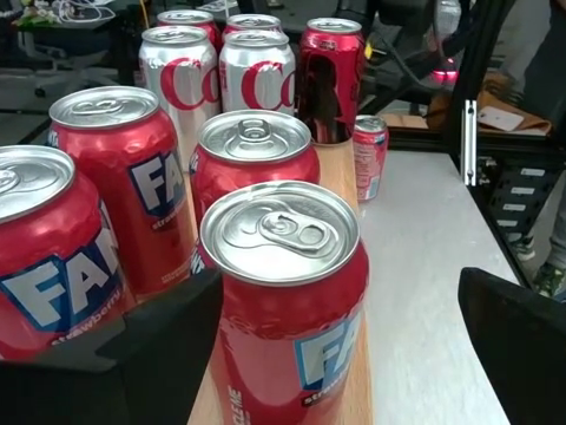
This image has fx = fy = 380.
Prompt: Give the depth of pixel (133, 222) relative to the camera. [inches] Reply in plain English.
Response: 8 inches, roughly.

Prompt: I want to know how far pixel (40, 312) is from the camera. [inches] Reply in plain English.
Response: Approximately 6 inches.

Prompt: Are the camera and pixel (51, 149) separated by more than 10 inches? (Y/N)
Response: N

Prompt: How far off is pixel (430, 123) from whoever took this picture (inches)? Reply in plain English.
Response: About 32 inches.

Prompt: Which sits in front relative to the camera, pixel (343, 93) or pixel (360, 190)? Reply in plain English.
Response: Pixel (343, 93) is nearer the lens.

